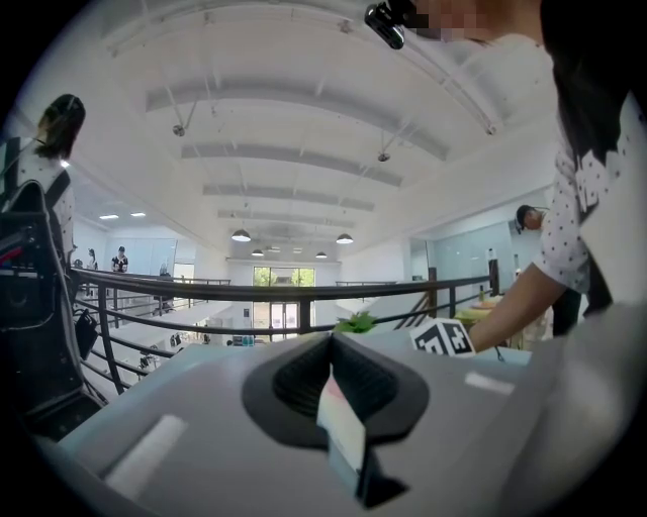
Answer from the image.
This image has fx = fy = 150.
What distance is the spot at pixel (328, 175) from the camera at?
Options: 386 cm | 196 cm | 99 cm
386 cm
What distance is the spot at pixel (204, 220) from the camera at?
Options: 439 cm | 630 cm
439 cm
What distance is the spot at pixel (360, 164) from the camera at?
Options: 348 cm | 599 cm
348 cm
What distance is the spot at pixel (295, 279) from the camera at?
Options: 649 cm | 1327 cm | 155 cm | 318 cm
649 cm
What distance is the spot at pixel (465, 255) from the camera at?
Options: 551 cm | 394 cm
394 cm
What distance is the spot at pixel (406, 268) from the camera at?
Options: 440 cm | 801 cm
440 cm
